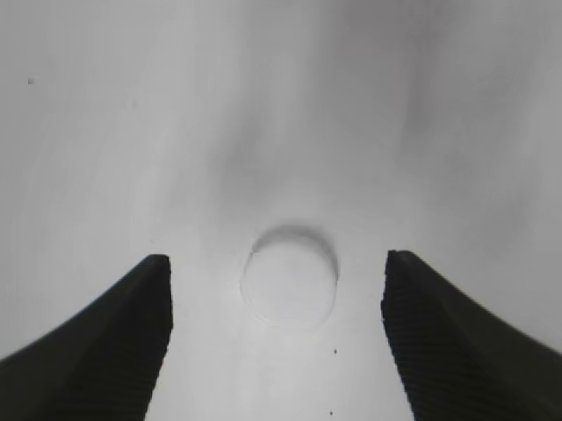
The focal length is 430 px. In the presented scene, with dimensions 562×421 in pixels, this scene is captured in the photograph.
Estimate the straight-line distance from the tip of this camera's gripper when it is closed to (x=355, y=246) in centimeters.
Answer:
6.0

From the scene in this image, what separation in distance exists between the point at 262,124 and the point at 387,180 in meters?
0.05

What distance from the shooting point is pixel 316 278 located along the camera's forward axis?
177mm

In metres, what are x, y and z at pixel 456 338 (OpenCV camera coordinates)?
(0.032, 0.026, 0.079)

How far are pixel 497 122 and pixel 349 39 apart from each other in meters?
0.06

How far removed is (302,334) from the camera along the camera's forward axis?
0.600ft

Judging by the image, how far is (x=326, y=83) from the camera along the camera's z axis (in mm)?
161

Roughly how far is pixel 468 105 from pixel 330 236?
2.77 inches

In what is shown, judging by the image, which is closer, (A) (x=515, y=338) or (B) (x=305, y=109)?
(A) (x=515, y=338)

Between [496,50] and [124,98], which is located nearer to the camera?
[496,50]

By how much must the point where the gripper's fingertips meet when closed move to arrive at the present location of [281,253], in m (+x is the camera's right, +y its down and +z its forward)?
(0.001, -0.001, 0.055)

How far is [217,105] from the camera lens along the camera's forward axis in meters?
0.17

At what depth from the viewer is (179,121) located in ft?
0.56

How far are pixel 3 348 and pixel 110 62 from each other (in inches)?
5.63

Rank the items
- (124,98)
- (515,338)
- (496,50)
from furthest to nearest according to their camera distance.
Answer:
(124,98) > (496,50) > (515,338)

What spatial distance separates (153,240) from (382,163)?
10.0cm

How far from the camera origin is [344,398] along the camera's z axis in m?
0.19

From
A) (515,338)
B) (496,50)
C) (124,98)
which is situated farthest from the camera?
(124,98)

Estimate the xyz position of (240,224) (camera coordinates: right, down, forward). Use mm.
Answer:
(-18, 12, 176)

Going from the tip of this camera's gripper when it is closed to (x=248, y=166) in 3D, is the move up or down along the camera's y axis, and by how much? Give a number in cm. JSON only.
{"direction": "up", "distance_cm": 3.7}

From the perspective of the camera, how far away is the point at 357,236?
0.563ft

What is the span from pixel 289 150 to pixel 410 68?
0.174 feet

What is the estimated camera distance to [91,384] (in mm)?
73

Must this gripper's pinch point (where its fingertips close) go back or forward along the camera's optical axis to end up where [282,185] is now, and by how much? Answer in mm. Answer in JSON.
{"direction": "forward", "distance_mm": 50}

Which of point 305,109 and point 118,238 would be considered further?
point 118,238

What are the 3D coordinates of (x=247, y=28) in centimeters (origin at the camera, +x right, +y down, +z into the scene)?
(-1.3, -6.1, 16.0)

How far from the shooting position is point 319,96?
16.2 centimetres
